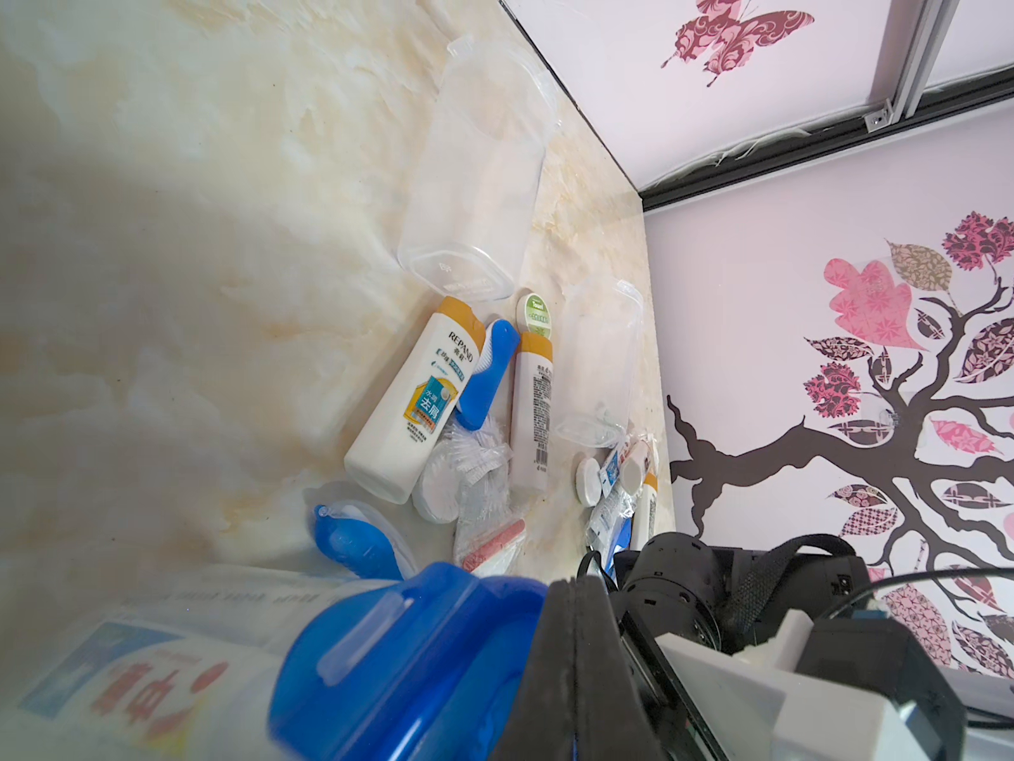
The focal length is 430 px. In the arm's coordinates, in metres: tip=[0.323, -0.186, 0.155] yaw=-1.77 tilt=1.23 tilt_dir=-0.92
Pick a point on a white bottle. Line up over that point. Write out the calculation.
White bottle: at (388, 453)
Spot straight below the gripper: (492, 597)
Offset right in the image ≈ 0.049 m (measured in the arm's xy plane; from this camera angle, the point appears left of the landing spot)
Offset up in the image ≈ 0.045 m
Image right, in the arm's axes = (cos(yaw), sin(yaw)) = (cos(-1.77), sin(-1.77)) = (-0.198, -0.980)
Image up, in the arm's axes = (-sin(yaw), cos(yaw)) = (0.980, -0.198)
Move = offset right × image right + offset up × image up = 0.049 × (-0.198, -0.980) + 0.045 × (0.980, -0.198) = (0.034, -0.057) m
Target = tip + move = (0.323, -0.186) + (0.034, -0.057) = (0.357, -0.243) m
Length of the move = √(0.034² + (-0.057)²) = 0.066 m
Lined up to begin with (within 0.02 m)? 0.066 ≥ 0.02, so no
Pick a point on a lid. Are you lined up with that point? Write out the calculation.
Lid: at (587, 471)
Spot straight below the gripper: (492, 597)
Offset right in the image ≈ 0.305 m
Offset up in the image ≈ 0.057 m
Image right, in the arm's axes = (cos(yaw), sin(yaw)) = (cos(-1.77), sin(-1.77)) = (-0.198, -0.980)
Image up, in the arm's axes = (-sin(yaw), cos(yaw)) = (0.980, -0.198)
Move = offset right × image right + offset up × image up = 0.305 × (-0.198, -0.980) + 0.057 × (0.980, -0.198) = (-0.005, -0.310) m
Target = tip + move = (0.323, -0.186) + (-0.005, -0.310) = (0.318, -0.496) m
Length of the move = √((-0.005)² + (-0.310)²) = 0.310 m
Lined up (within 0.02 m)? 0.310 ≥ 0.02, so no
